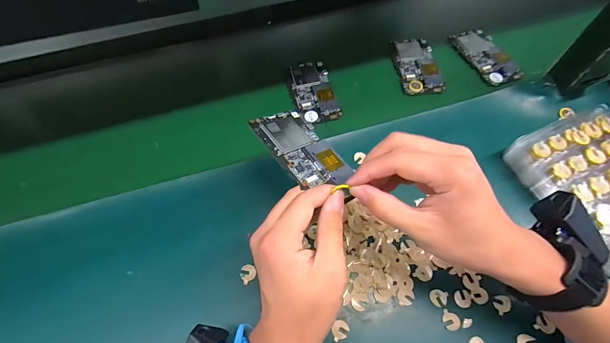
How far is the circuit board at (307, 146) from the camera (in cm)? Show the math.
Edges: (268, 116), (335, 184)
Actual size ~ 9.8 cm
Size in pixels = sqrt((335 - 268)**2 + (184 - 116)**2) = 95 px
Focal length ~ 300 px
Distance = focal length * actual size / size in pixels = 300 * 9.8 / 95 = 30.9 cm
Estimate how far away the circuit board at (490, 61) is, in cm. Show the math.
Edges: (462, 32), (511, 82)
Actual size ~ 11.6 cm
Size in pixels = sqrt((511 - 462)**2 + (82 - 32)**2) = 70 px
Distance = focal length * actual size / size in pixels = 300 * 11.6 / 70 = 49.7 cm
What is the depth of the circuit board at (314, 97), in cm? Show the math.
Edges: (301, 63), (322, 123)
Actual size ~ 10.1 cm
Size in pixels = sqrt((322 - 301)**2 + (123 - 63)**2) = 64 px
Distance = focal length * actual size / size in pixels = 300 * 10.1 / 64 = 47.3 cm
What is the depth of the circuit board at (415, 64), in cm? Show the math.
Edges: (407, 39), (426, 94)
Actual size ~ 9.5 cm
Size in pixels = sqrt((426 - 407)**2 + (94 - 39)**2) = 58 px
Distance = focal length * actual size / size in pixels = 300 * 9.5 / 58 = 49.1 cm
